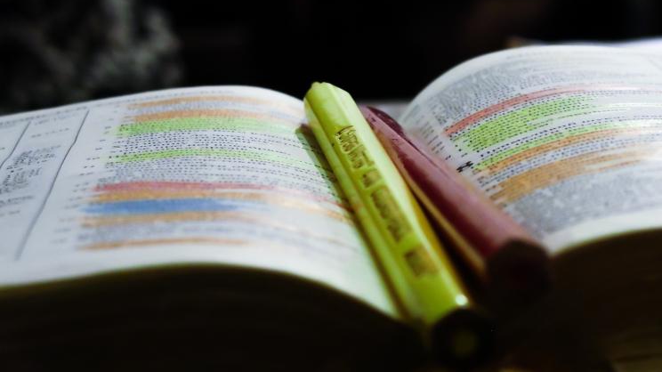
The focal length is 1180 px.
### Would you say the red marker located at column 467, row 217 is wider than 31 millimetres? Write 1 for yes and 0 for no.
0

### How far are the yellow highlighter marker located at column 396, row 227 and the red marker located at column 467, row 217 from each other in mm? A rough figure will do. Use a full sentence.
Measured point to point, the yellow highlighter marker located at column 396, row 227 and the red marker located at column 467, row 217 are 18 millimetres apart.

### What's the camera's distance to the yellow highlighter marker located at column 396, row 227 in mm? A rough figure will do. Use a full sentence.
Along the camera's viewing axis, the yellow highlighter marker located at column 396, row 227 is 281 millimetres out.

